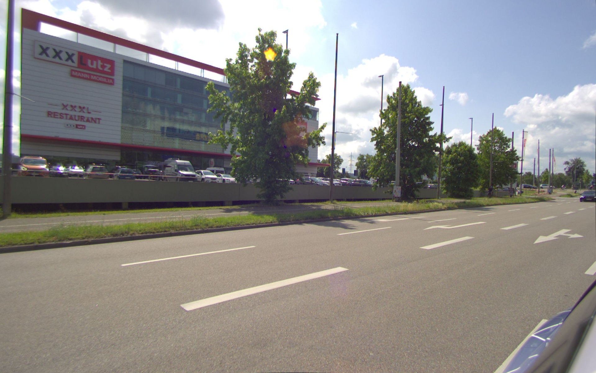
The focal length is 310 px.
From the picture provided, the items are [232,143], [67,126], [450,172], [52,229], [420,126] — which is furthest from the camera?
[67,126]

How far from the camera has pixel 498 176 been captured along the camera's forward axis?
44.7m

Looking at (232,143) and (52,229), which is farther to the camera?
(232,143)

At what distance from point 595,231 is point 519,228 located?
7.85ft

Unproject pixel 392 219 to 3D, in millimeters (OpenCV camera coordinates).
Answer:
(4386, 1582, 13699)

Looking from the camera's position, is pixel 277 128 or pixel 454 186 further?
pixel 454 186

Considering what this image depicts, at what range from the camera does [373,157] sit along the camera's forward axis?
2859 cm

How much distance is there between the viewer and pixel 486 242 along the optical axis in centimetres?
833

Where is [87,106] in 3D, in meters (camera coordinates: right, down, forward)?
(-40.64, -14.44, 60.60)

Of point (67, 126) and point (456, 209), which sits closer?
point (456, 209)

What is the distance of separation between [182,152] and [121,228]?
2478 inches

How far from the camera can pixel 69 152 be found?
5889 cm

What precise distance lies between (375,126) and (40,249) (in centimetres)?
2889

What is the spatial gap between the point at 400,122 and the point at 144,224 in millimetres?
21964

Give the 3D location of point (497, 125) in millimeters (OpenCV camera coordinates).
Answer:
(30033, -8240, 45598)

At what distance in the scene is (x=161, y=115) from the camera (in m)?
69.9

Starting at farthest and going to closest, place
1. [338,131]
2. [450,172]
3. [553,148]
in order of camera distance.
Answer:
[553,148] → [450,172] → [338,131]

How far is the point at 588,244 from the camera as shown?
8361mm

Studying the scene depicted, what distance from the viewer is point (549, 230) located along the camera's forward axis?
10979 millimetres

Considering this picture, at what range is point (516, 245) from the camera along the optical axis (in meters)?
7.89

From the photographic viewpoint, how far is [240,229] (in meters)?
10.4

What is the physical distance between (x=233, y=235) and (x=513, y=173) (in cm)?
4921

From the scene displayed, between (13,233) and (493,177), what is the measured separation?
49049 millimetres
